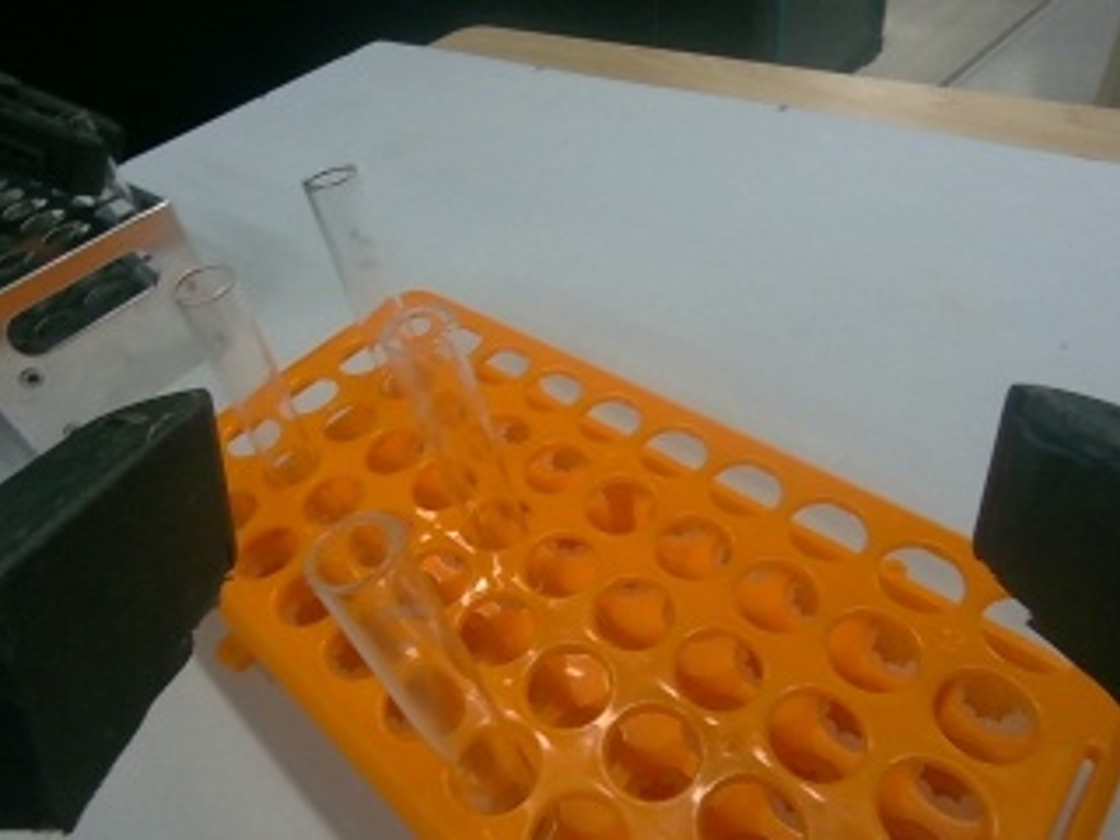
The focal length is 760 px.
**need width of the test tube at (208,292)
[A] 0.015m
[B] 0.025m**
A

